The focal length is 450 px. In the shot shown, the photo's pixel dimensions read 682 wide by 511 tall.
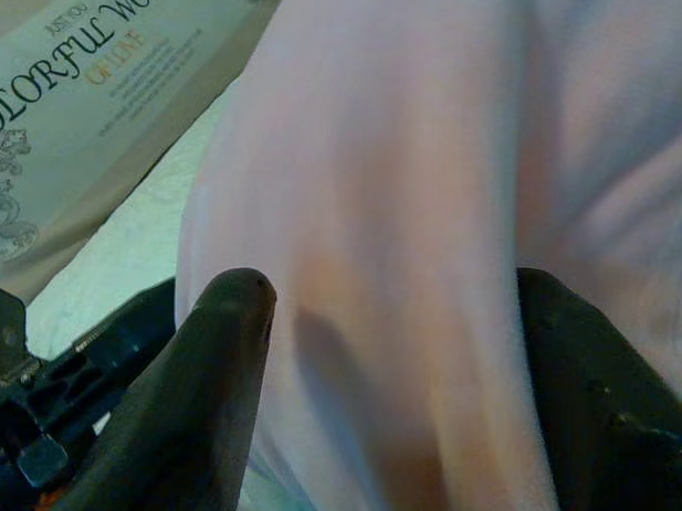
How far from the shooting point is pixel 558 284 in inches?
3.11

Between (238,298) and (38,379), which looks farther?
(38,379)

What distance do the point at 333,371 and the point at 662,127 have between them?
93 mm

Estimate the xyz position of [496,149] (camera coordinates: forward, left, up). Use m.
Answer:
(0.087, -0.031, 0.021)

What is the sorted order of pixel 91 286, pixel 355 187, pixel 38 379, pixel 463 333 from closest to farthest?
1. pixel 463 333
2. pixel 355 187
3. pixel 38 379
4. pixel 91 286

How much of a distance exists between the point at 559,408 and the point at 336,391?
0.05 meters

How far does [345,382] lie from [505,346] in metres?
0.04

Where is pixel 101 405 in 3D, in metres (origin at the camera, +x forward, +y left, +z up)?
(0.147, 0.078, -0.049)

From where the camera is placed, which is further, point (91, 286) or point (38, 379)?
point (91, 286)

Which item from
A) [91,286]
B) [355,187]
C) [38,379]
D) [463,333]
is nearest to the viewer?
[463,333]

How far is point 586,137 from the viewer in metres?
0.10

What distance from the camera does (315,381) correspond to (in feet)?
0.35

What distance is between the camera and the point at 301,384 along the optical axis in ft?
0.36

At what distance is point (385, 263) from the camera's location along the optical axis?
0.325 feet

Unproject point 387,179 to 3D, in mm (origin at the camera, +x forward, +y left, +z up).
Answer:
(101, -10, 17)

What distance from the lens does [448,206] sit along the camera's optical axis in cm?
8.9

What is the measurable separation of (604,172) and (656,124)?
1.5 cm

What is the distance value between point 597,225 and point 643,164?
0.65 inches

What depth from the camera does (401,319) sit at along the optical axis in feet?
0.31

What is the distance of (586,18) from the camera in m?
0.10

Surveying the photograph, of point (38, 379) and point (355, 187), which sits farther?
point (38, 379)

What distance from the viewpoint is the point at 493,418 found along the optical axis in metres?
0.07

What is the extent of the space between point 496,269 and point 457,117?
0.03m
